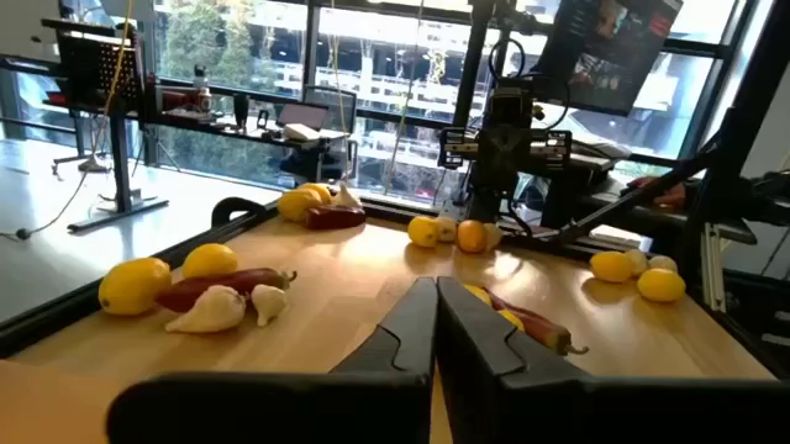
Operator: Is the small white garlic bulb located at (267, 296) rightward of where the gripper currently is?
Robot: no
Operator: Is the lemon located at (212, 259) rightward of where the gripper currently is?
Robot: no
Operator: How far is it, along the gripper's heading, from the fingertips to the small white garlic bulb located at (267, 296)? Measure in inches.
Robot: 10.2 in.
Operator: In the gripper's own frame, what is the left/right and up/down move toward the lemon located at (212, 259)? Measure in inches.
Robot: Move the gripper 8.5 in to the left and 5.1 in down.
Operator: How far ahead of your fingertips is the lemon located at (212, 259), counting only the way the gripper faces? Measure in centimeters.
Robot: 30.1 cm along the approach axis.
